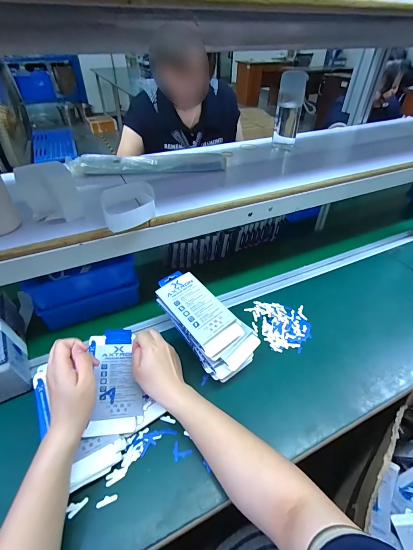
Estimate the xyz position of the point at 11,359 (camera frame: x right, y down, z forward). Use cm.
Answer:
(-30.8, 13.4, 44.7)

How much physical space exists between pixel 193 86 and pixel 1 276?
75.9 cm

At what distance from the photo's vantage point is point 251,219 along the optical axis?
21.56 inches

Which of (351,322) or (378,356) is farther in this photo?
(351,322)

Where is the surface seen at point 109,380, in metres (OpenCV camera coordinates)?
(-0.160, 0.174, 0.464)

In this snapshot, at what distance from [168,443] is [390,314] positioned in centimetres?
53.0

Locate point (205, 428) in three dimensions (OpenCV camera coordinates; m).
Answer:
(-0.001, 0.214, 0.392)

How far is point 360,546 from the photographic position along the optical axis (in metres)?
0.227

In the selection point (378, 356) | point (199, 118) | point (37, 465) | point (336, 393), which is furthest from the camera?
point (199, 118)

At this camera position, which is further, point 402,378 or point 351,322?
point 351,322

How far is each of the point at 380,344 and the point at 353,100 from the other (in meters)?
0.786

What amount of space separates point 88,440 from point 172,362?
0.510 ft

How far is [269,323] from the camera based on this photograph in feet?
1.916

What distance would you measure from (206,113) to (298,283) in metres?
0.714

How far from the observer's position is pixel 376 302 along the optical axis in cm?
65.1

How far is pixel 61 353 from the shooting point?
37.5 centimetres

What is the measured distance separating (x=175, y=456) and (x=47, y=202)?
0.420m

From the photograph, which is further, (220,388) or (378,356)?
(378,356)

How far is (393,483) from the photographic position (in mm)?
739

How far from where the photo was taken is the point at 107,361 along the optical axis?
1.602 ft

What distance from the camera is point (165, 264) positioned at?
0.735 m

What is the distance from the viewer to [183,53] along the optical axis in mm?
768

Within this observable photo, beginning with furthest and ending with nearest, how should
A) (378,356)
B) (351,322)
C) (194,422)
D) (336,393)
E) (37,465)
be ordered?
(351,322) > (378,356) > (336,393) > (194,422) > (37,465)
